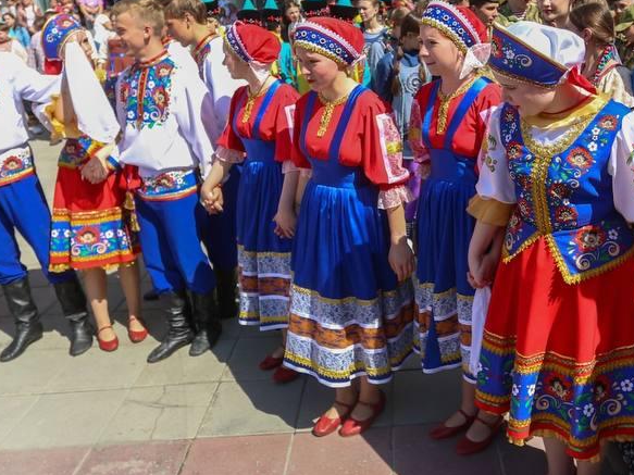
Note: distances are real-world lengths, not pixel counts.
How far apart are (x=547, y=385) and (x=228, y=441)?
1.72 meters

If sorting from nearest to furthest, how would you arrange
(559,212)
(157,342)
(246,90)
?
(559,212), (246,90), (157,342)

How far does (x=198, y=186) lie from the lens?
417 centimetres

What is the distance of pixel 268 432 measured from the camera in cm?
358

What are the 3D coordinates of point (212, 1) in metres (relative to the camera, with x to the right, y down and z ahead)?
(-1.44, -3.39, 9.74)

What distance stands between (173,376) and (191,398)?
0.30m

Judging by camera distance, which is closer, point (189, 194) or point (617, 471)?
point (617, 471)

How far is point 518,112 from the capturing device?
2.30m

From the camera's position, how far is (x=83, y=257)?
4.37 meters

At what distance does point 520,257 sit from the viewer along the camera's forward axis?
2361 millimetres

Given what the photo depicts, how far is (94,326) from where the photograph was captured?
4.94 m

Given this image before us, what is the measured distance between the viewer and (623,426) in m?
2.37

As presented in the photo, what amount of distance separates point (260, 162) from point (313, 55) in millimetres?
1043

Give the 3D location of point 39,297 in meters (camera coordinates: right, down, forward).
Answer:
(-2.01, 0.41, 5.67)

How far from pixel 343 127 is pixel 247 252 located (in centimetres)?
127

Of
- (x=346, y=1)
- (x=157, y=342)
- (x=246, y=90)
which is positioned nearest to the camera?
(x=246, y=90)

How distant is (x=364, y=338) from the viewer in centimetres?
331

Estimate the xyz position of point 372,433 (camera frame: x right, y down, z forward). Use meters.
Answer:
(0.30, 0.95, 3.44)

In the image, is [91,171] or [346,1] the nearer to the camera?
[91,171]

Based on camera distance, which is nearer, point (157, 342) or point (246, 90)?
point (246, 90)

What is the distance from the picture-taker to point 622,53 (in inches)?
190

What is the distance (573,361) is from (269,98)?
7.00 feet

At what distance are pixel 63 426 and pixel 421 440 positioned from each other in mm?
1833
